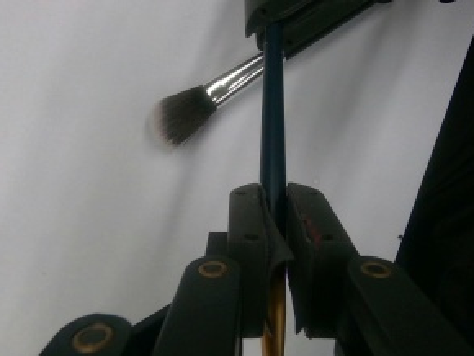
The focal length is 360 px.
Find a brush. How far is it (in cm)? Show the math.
Position in the image: (182, 111)
Edge pixels: (158, 133), (245, 60)
Size in pixels = sqrt((245 - 158)^2 + (133 - 60)^2) = 114 px
Actual size ≈ 6.3 cm
Depth = focal length * actual size / size in pixels = 360 * 6.3 / 114 = 19.9 cm
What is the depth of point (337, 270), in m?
0.076
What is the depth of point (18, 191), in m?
0.196
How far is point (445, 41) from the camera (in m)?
0.203
